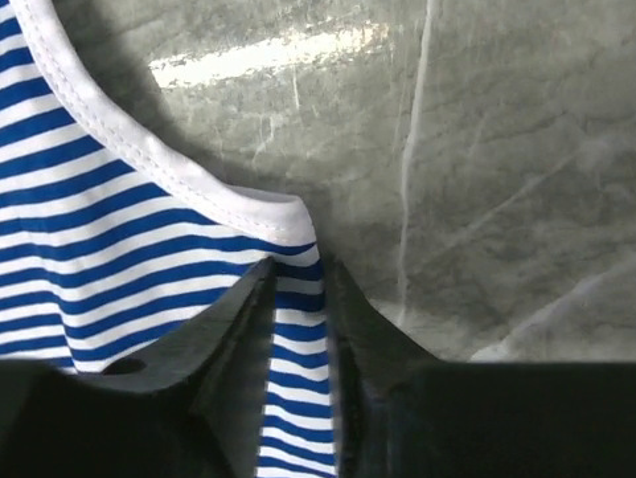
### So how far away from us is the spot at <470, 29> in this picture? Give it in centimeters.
11.5 cm

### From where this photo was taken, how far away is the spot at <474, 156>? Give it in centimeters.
12.6 cm

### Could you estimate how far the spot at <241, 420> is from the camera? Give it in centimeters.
10.3 cm

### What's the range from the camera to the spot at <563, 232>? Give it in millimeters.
127 mm

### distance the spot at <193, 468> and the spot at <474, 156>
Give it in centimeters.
9.4 cm

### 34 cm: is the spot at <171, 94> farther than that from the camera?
No

